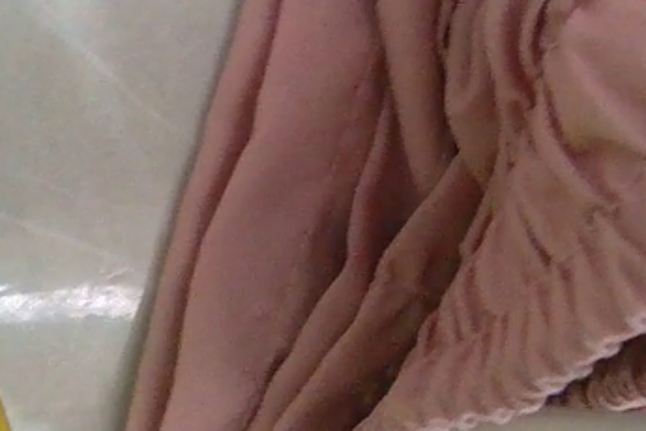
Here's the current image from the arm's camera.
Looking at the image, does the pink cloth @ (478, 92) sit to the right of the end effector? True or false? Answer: True
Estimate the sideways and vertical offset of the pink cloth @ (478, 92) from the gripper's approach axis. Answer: 1.8 cm right / 3.6 cm up
